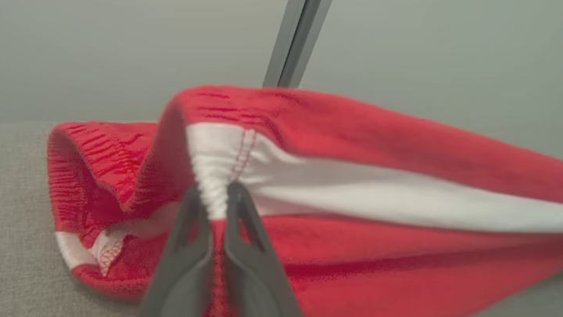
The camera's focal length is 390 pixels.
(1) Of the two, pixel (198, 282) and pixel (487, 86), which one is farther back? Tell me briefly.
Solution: Given pixel (198, 282) and pixel (487, 86), the farther one from the lens is pixel (487, 86).
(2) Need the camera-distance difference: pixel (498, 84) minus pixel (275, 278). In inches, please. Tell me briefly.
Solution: Seen from the camera, pixel (498, 84) lies further off than pixel (275, 278) by about 31.0 in.
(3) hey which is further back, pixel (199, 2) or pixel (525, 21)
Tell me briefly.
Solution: Of pixel (199, 2) and pixel (525, 21), the one farther from the camera is pixel (525, 21).
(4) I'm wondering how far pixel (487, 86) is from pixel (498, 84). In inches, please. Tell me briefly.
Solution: A straight line from pixel (498, 84) to pixel (487, 86) would be 1.1 in long.
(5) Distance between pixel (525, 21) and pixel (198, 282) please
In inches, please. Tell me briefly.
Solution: The distance of pixel (525, 21) from pixel (198, 282) is about 34.4 in.
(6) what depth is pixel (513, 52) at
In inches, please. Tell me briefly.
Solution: In camera coordinates, pixel (513, 52) has a depth of 31.8 in.
